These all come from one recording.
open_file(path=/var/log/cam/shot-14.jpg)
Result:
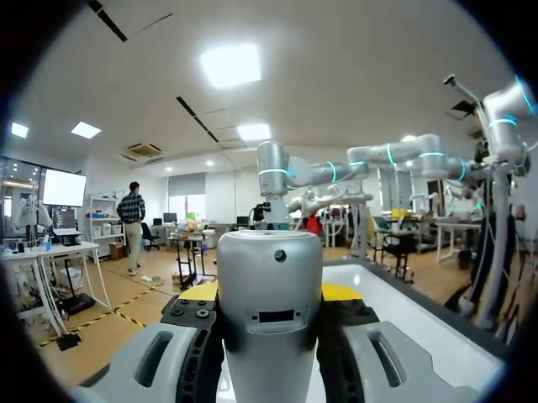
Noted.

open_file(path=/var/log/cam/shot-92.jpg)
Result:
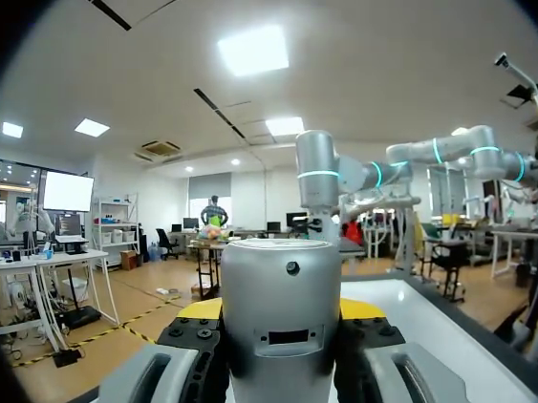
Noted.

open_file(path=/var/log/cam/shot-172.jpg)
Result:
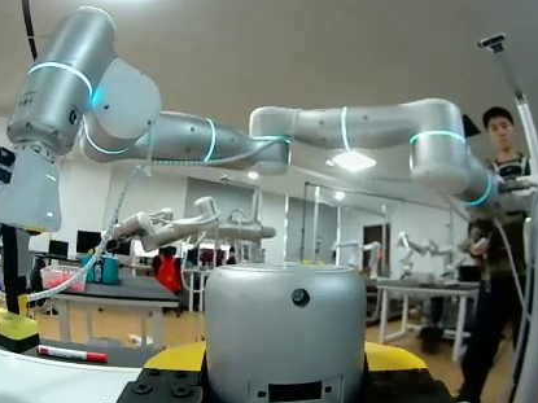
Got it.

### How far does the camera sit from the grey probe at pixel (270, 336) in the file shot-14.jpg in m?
0.06 m

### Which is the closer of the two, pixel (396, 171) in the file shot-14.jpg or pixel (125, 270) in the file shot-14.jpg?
pixel (125, 270) in the file shot-14.jpg

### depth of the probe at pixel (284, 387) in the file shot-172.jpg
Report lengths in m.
0.06 m

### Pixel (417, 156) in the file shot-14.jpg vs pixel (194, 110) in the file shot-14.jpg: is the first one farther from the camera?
no

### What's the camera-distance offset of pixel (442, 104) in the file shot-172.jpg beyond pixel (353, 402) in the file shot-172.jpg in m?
0.39 m

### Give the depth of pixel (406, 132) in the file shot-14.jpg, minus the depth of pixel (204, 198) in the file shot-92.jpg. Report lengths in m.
-2.54 m

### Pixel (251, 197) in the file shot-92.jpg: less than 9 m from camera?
yes

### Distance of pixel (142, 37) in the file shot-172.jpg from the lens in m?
1.86 m

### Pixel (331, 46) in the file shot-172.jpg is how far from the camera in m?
1.97 m

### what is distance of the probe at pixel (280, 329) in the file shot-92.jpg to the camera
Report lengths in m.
0.06 m

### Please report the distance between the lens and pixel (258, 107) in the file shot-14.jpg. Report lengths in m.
2.43 m

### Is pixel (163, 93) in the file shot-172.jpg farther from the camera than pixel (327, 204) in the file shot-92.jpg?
yes

